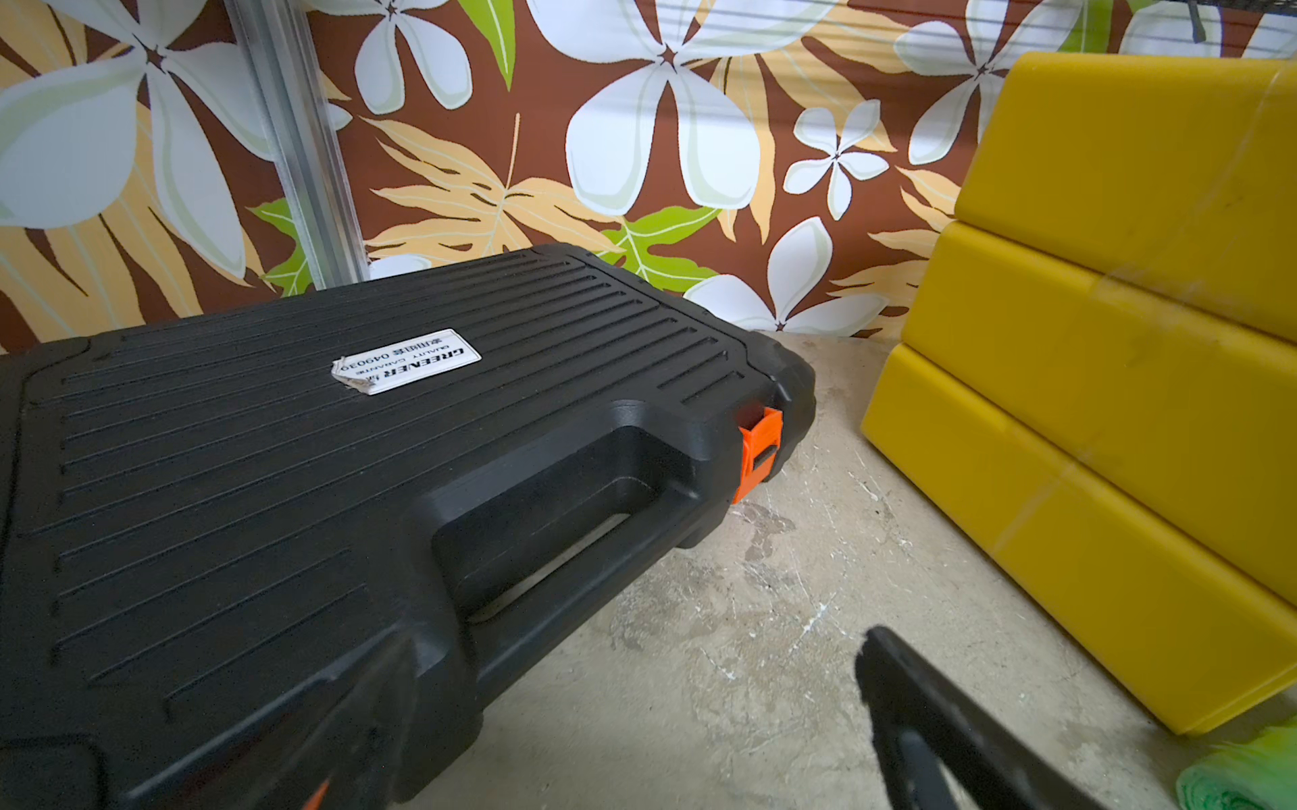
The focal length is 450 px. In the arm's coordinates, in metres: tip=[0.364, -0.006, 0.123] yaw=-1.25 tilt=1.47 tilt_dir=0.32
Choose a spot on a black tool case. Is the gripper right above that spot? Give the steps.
Black tool case: at (350, 491)
Going straight down, the gripper lands at: (633, 737)
Error right in the image ≈ -0.107 m
Error up in the image ≈ 0.071 m
Image right, in the arm's axes = (cos(yaw), sin(yaw)) = (cos(-1.25), sin(-1.25)) = (0.315, -0.949)
Image up, in the arm's axes = (-sin(yaw), cos(yaw)) = (0.949, 0.315)
Move = error right * image right + error up * image up = -0.107 * (0.315, -0.949) + 0.071 * (0.949, 0.315) = (0.034, 0.124) m
Target = tip + move = (0.364, -0.006) + (0.034, 0.124) = (0.398, 0.118) m
Distance to move = sqrt(0.034^2 + 0.124^2) = 0.129 m
Lined up (within 0.02 m)? 0.129 >= 0.02, so no
